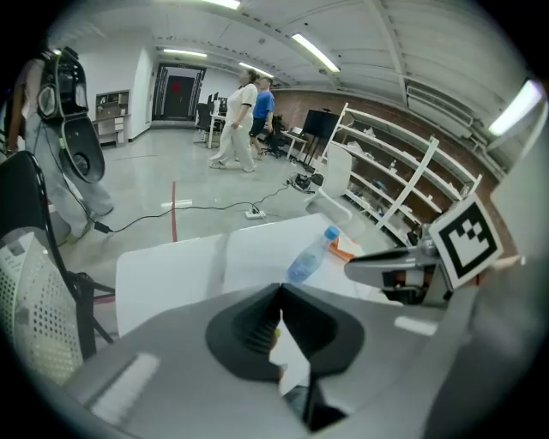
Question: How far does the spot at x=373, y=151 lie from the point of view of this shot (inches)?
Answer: 94 in

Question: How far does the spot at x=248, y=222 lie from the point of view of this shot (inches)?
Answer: 46 in

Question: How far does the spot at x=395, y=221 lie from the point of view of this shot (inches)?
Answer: 88 in

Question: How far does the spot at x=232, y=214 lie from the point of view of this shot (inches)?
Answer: 46 in

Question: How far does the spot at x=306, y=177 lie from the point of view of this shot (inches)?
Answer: 93 in

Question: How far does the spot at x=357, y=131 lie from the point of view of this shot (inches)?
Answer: 83 in

